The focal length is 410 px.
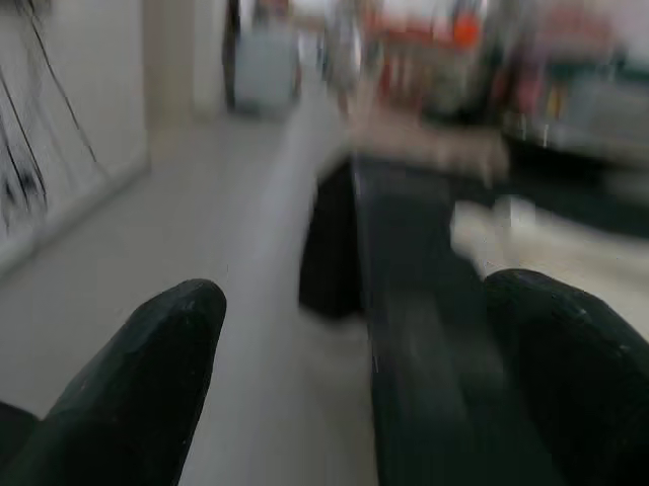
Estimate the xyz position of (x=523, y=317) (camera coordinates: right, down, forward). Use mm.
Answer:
(40, 15, 83)

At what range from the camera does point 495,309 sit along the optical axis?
3.69 inches

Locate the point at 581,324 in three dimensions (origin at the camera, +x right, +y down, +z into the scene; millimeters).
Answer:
(44, 14, 71)

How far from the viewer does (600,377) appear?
0.07 metres

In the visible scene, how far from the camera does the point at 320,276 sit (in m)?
0.83

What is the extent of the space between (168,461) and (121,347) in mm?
21

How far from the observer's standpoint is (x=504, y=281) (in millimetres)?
95

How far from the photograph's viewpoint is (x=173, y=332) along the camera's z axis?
75 mm

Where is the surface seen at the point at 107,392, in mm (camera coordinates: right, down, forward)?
(-33, 22, 61)

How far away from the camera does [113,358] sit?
0.217 ft

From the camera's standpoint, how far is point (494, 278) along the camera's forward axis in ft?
0.33

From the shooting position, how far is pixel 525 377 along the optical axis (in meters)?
0.08

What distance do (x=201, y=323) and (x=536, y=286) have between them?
0.07m

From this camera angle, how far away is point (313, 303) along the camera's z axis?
85.2 centimetres

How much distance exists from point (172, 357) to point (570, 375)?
0.07 meters
